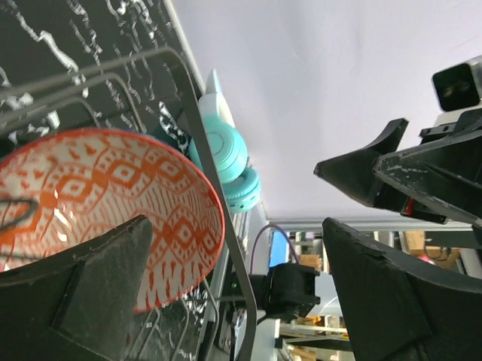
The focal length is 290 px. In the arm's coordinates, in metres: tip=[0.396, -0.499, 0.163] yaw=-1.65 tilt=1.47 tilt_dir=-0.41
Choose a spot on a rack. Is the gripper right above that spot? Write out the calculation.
Rack: pixel (13, 119)
Going straight down, the gripper lands at: (29, 233)
Error right in the picture ≈ -0.033 m
Error up in the picture ≈ 0.066 m
Picture right, in the arm's axes = (cos(yaw), sin(yaw)) = (cos(-1.65), sin(-1.65)) = (-0.079, -0.997)
Picture up, in the arm's axes = (-sin(yaw), cos(yaw)) = (0.997, -0.079)
Move = error right * picture right + error up * picture up = -0.033 * (-0.079, -0.997) + 0.066 * (0.997, -0.079) = (0.068, 0.028) m
Target = tip + move = (0.396, -0.499) + (0.068, 0.028) = (0.464, -0.471) m
Distance to move = sqrt(0.068^2 + 0.028^2) = 0.074 m
Lined up (within 0.02 m)? 0.074 >= 0.02, so no
